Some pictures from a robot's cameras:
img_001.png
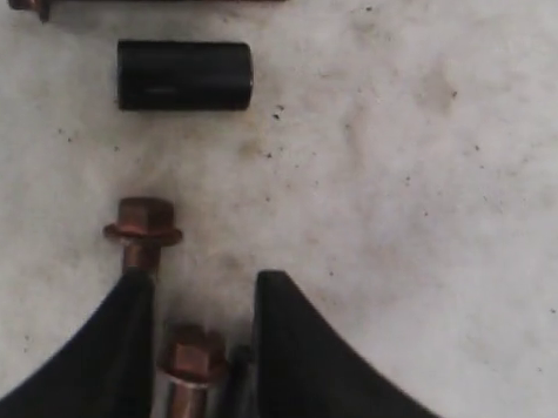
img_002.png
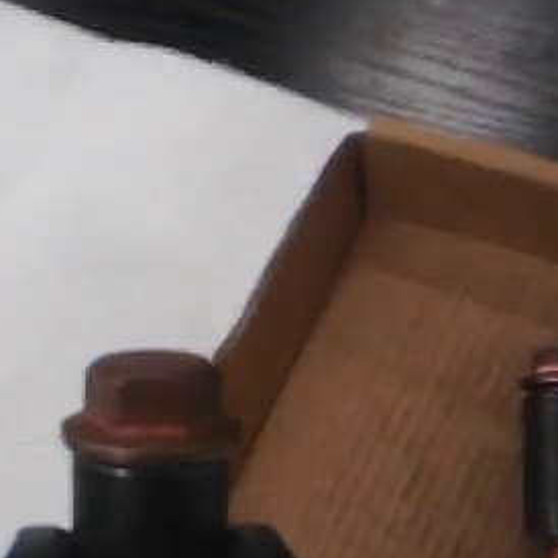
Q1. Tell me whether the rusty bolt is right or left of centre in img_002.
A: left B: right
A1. A

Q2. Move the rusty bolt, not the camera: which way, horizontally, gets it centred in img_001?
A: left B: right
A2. B

